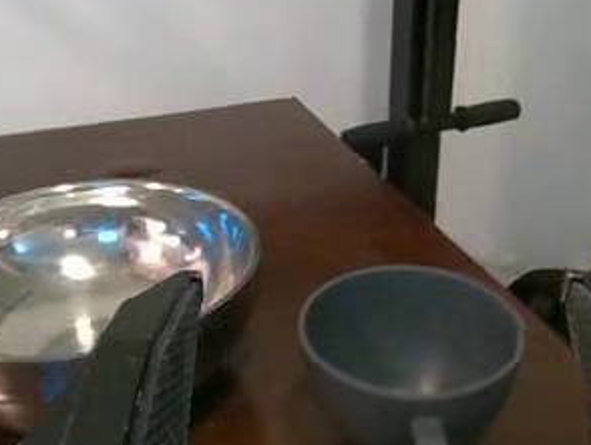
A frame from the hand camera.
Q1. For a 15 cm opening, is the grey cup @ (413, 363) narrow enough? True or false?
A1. true

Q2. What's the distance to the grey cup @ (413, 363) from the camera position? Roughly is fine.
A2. 37 cm

